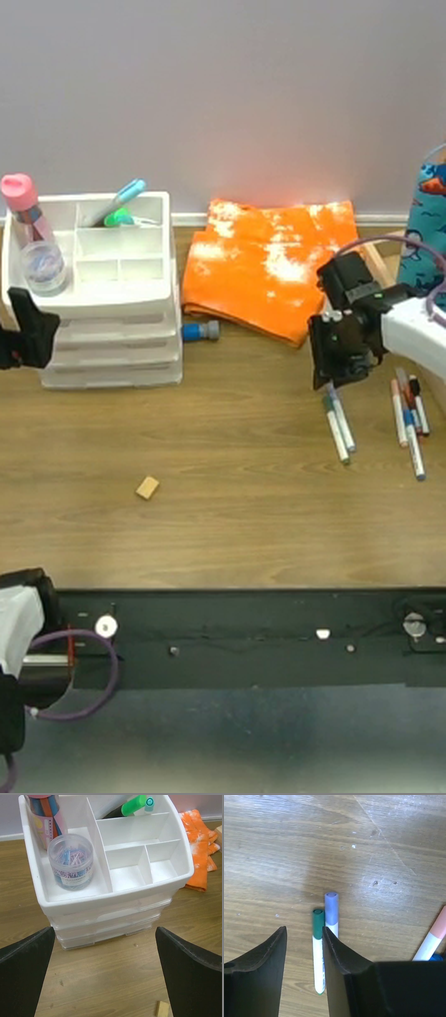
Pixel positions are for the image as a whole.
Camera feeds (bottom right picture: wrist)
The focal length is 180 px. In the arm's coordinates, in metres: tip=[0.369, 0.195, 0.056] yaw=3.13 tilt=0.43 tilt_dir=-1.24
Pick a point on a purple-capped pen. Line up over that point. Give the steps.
Purple-capped pen: pixel (331, 912)
Going straight down, the gripper lands at: (311, 908)
Gap right in the picture ≈ 0.021 m
Gap up in the picture ≈ 0.001 m
Picture right, in the arm's axes = (cos(yaw), sin(yaw)) = (cos(3.13), sin(3.13)) = (-1.000, 0.012)
Picture up, in the arm's axes = (-sin(yaw), cos(yaw)) = (-0.012, -1.000)
Move = gap right × picture right + gap up × picture up = 0.021 × (-1.000, 0.012) + 0.001 × (-0.012, -1.000) = (-0.021, -0.001) m
New position = tip + move = (0.369, 0.195) + (-0.021, -0.001) = (0.348, 0.194) m
Length of the move = √((-0.021)² + (-0.001)²) = 0.021 m
Lined up before moving (within 0.02 m)? 0.021 ≥ 0.02, so no
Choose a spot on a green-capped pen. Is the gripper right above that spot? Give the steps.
Green-capped pen: pixel (318, 952)
Going straight down, the gripper lands at: (311, 908)
Gap right in the picture ≈ 0.009 m
Gap up in the picture ≈ -0.052 m
Picture right, in the arm's axes = (cos(yaw), sin(yaw)) = (cos(3.13), sin(3.13)) = (-1.000, 0.012)
Picture up, in the arm's axes = (-sin(yaw), cos(yaw)) = (-0.012, -1.000)
Move = gap right × picture right + gap up × picture up = 0.009 × (-1.000, 0.012) + (-0.052) × (-0.012, -1.000) = (-0.008, 0.052) m
New position = tip + move = (0.369, 0.195) + (-0.008, 0.052) = (0.361, 0.247) m
Length of the move = √((-0.008)² + 0.052²) = 0.053 m
Lined up (within 0.02 m)? 0.053 ≥ 0.02, so no
